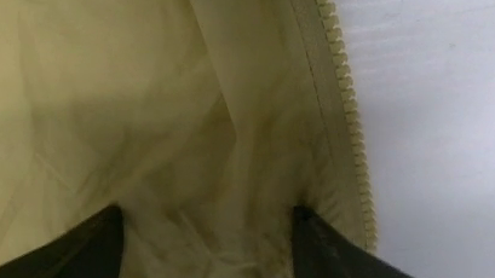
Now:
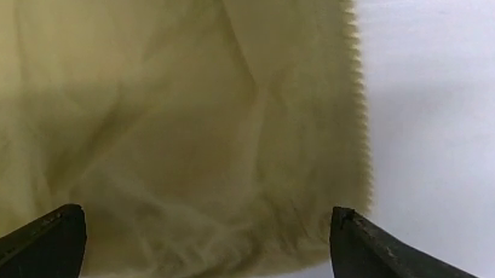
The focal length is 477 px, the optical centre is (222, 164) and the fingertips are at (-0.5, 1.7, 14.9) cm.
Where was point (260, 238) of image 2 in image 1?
[265, 276]
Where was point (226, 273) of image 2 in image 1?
out of view
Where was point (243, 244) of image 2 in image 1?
out of view
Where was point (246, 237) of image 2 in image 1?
[251, 274]
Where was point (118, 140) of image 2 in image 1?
[127, 181]
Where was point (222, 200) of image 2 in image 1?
[224, 235]
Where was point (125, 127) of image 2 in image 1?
[133, 167]
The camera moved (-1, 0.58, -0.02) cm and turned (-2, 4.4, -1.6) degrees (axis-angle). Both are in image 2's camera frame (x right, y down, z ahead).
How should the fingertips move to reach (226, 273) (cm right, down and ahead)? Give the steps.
Match in image 1: out of view, so can't triangulate
Depth ≈ 16.9 cm
Right of the camera = (x - centre x) * depth / focal length = (226 - 222) * 16.9 / 477 = 0.1 cm
Down from the camera = (y - centre y) * depth / focal length = (273 - 164) * 16.9 / 477 = 3.9 cm
From the fingertips = (right, down, depth) - fingertips = (0.1, 3.9, 16.9) - (-0.5, 1.7, 14.9) = (0.6, 2.2, 2.0) cm
Between the fingers? no
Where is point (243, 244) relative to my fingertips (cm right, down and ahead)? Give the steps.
Match in image 1: out of view, so can't triangulate
Depth ≈ 16.1 cm
Right of the camera = (x - centre x) * depth / focal length = (243 - 222) * 16.1 / 477 = 0.7 cm
Down from the camera = (y - centre y) * depth / focal length = (244 - 164) * 16.1 / 477 = 2.7 cm
From the fingertips = (right, down, depth) - fingertips = (0.7, 2.7, 16.1) - (-0.5, 1.7, 14.9) = (1.2, 1.0, 1.2) cm
Between the fingers? maybe
